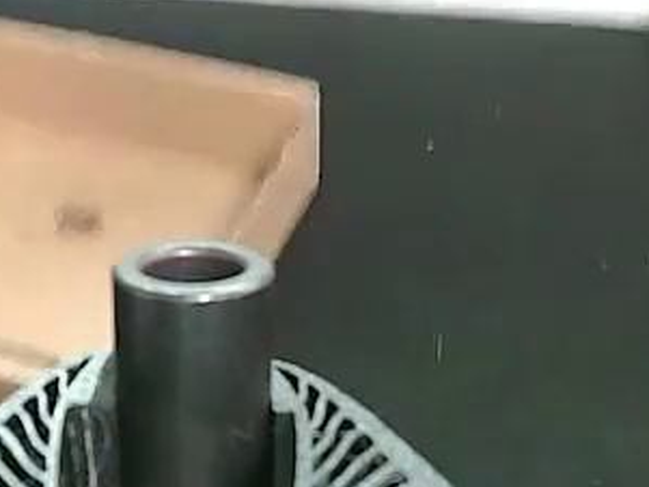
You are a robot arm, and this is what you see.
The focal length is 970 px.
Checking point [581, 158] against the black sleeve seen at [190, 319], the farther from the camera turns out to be point [581, 158].
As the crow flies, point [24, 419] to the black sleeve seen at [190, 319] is 0.023 metres.
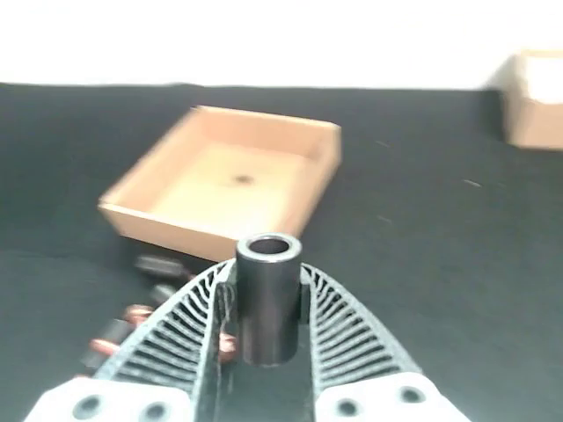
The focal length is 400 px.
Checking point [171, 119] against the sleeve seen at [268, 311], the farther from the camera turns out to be point [171, 119].
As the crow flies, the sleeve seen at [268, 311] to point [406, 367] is 0.046 metres.
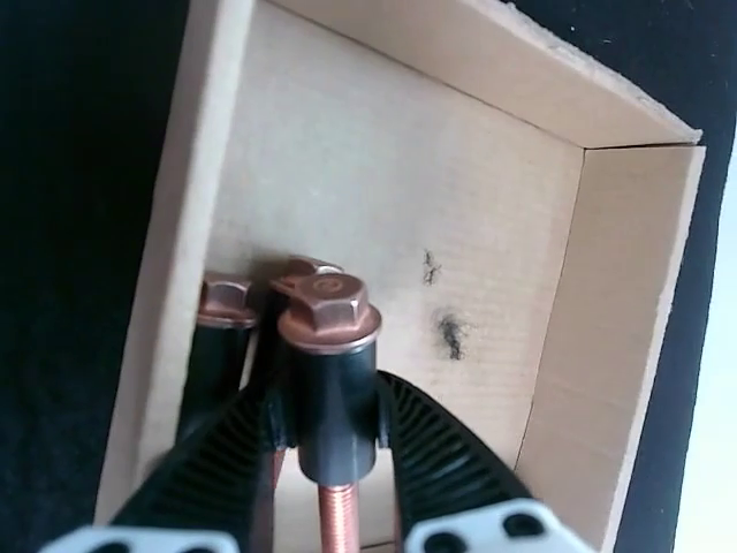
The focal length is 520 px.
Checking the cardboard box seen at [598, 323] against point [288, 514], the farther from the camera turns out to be the cardboard box seen at [598, 323].
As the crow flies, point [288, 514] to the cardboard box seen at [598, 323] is 0.125 metres.
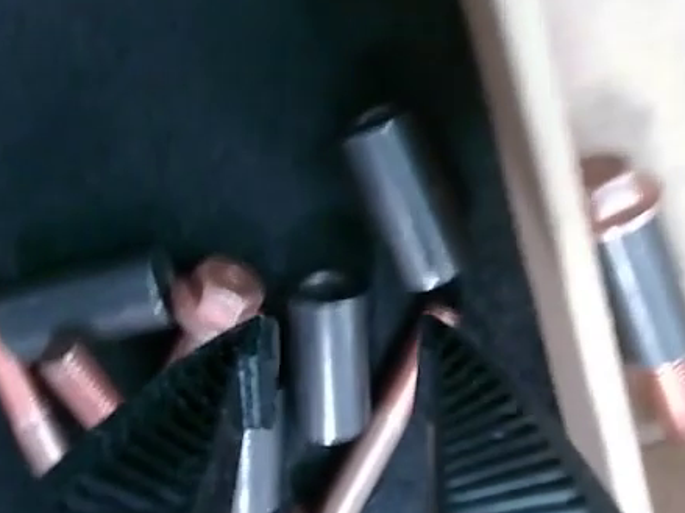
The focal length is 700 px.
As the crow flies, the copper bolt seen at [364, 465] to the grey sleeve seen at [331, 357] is 0.034 metres.
